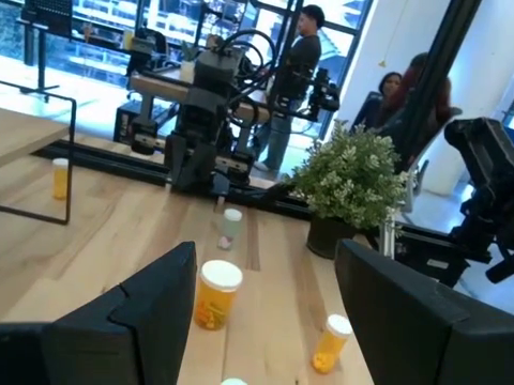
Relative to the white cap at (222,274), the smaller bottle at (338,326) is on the right in the image.
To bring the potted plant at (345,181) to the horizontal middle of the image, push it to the left.
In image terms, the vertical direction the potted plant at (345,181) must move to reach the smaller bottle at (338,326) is down.
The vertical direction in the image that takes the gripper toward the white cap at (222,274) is down.
